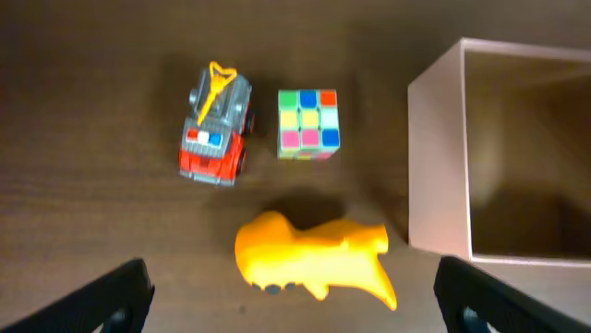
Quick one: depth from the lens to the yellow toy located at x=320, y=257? 25.8 centimetres
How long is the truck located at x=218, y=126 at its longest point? 10.9 centimetres
